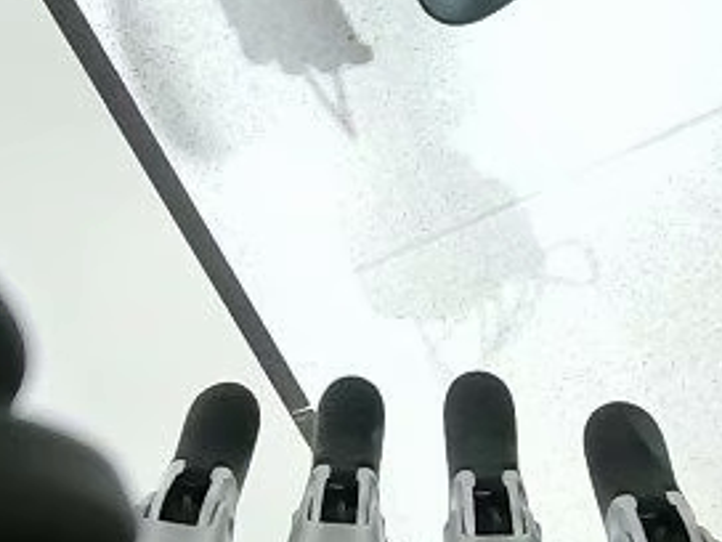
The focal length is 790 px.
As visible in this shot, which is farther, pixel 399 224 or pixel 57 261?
pixel 399 224

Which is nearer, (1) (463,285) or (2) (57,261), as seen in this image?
(2) (57,261)

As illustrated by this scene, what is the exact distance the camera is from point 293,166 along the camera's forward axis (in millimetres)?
611

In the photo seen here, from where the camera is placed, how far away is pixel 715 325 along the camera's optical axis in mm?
623

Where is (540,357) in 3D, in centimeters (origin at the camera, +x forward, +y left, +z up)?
(63.9, -14.5, -7.1)

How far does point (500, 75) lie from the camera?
585mm

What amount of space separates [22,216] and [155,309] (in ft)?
0.366

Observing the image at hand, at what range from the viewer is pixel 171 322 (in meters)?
0.524

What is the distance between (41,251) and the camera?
1.418ft

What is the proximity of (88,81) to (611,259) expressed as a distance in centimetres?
39.1

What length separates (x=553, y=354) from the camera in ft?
2.090

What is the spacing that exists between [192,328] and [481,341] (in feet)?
0.767

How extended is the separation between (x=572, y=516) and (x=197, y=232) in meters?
0.403

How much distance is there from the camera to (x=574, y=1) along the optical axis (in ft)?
1.865

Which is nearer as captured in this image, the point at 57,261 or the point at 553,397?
the point at 57,261

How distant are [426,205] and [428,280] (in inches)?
2.27

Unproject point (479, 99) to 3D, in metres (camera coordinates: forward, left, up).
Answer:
(0.590, -0.083, 0.118)

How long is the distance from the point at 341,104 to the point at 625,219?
0.738 ft

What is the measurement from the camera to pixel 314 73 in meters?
0.594

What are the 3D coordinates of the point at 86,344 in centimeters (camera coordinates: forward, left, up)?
(43.5, 15.3, -4.1)

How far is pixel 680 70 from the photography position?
0.574m
